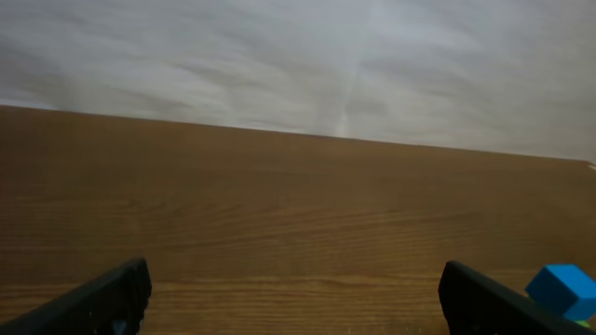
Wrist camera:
sideways move needed to align with the blue cube @ (562,288) (inches)? 7.4 in to the right.
Please report the up or down distance, in the wrist camera image, between the gripper's pointing line and the blue cube @ (562,288). Use inches. 3.8 in down.
